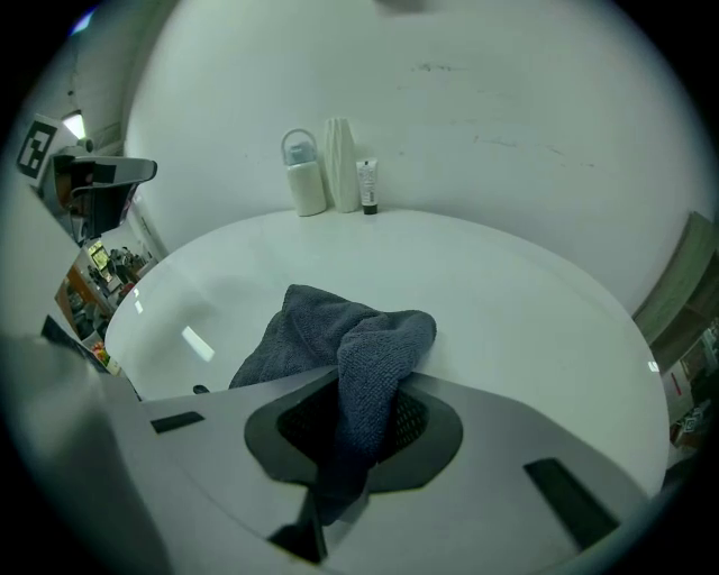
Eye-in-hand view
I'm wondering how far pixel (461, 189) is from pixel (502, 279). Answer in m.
I get 0.248 m.
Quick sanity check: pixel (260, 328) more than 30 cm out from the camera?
No.
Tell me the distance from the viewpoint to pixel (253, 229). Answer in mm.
Maybe 414 mm.
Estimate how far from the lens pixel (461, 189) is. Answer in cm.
Roughly 31.2 cm.
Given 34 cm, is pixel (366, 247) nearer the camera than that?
Yes.
